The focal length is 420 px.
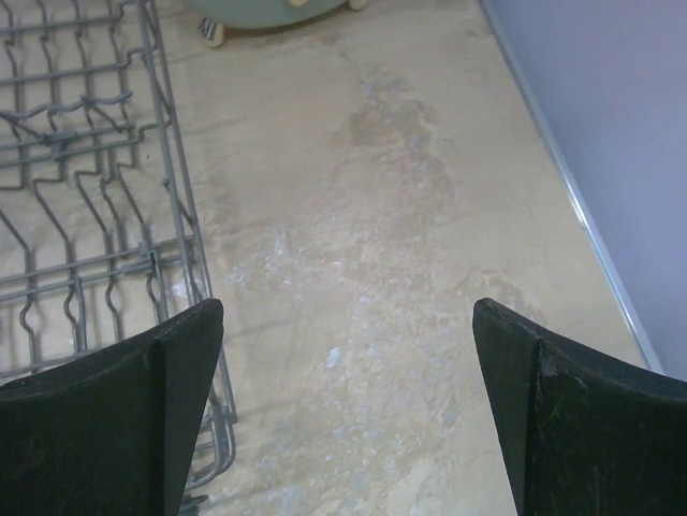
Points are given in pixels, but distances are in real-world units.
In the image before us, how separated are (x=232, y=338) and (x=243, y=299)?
31 millimetres

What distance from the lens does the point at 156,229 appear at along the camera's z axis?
1.121 ft

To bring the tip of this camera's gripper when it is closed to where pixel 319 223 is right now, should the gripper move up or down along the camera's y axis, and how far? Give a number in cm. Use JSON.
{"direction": "up", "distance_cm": 5.0}

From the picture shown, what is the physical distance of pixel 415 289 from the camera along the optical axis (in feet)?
1.14

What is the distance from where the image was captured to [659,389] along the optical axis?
0.226 ft

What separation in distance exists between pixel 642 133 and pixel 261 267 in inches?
13.25

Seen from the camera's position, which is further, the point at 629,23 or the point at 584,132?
the point at 584,132

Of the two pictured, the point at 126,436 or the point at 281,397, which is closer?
the point at 126,436

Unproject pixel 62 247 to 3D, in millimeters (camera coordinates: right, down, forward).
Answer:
(-227, -13, 329)

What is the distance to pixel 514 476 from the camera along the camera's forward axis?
0.373ft

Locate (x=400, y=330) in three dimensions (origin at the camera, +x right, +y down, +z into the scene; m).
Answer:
(0.040, 0.053, 0.334)

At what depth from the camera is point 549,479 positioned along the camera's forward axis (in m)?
0.09

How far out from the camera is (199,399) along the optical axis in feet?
0.41

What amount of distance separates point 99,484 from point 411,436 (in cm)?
26.4

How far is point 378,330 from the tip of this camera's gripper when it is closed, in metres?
0.19

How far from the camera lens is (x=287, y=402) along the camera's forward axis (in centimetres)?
30.9

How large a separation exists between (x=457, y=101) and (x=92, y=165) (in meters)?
0.34

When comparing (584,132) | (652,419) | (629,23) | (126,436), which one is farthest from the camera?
(584,132)

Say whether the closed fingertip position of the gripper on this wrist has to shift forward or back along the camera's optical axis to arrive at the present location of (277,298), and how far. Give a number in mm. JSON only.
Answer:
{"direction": "forward", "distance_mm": 184}

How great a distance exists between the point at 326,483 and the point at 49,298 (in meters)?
0.25

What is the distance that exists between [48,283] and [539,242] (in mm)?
402

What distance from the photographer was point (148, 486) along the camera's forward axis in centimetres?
9.6

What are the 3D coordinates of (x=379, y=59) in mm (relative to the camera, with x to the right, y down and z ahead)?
(29, -204, 420)

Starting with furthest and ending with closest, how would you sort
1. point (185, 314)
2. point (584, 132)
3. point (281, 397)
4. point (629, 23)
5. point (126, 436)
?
point (584, 132) → point (629, 23) → point (281, 397) → point (185, 314) → point (126, 436)

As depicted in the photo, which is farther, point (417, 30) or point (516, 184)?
point (417, 30)

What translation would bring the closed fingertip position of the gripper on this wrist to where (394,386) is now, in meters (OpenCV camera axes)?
(0.035, 0.077, 0.171)

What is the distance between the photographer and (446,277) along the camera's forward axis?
0.35 metres
